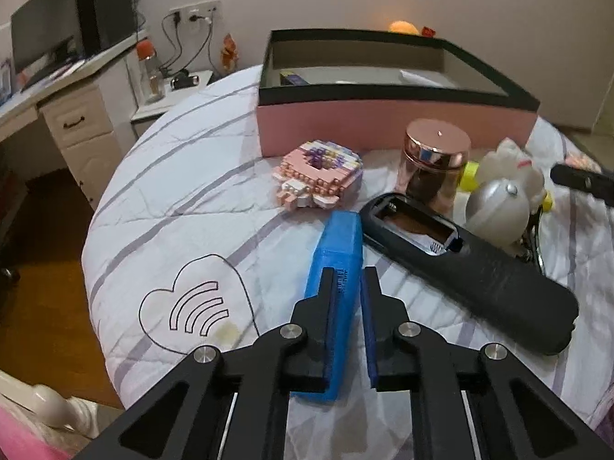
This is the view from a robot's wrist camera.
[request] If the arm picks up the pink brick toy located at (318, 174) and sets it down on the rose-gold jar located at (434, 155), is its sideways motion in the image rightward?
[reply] Yes
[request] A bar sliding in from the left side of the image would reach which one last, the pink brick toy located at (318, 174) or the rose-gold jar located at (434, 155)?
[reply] The rose-gold jar
